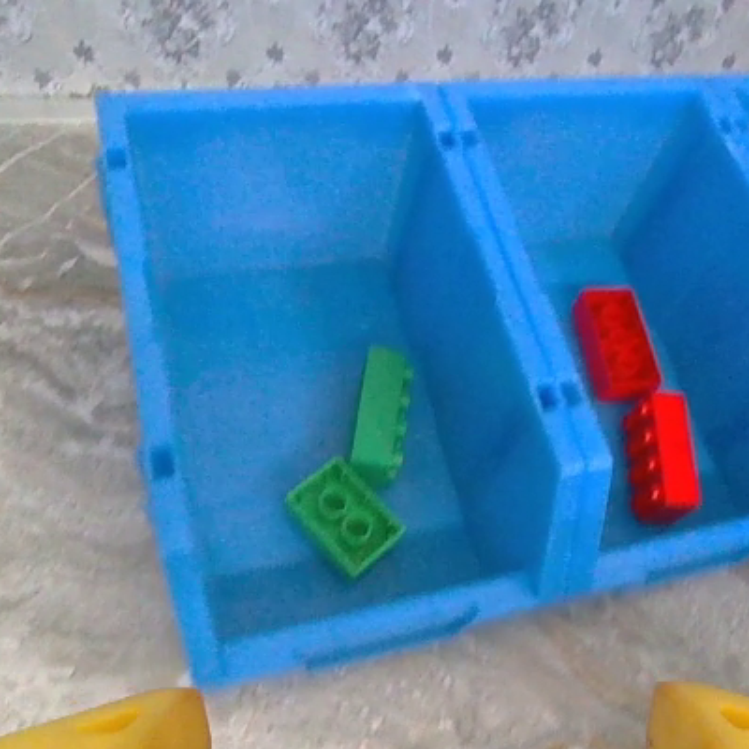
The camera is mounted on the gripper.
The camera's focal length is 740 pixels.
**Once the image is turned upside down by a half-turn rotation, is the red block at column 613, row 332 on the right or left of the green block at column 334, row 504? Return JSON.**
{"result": "left"}

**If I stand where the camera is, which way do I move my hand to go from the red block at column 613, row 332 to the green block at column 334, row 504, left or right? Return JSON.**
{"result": "left"}

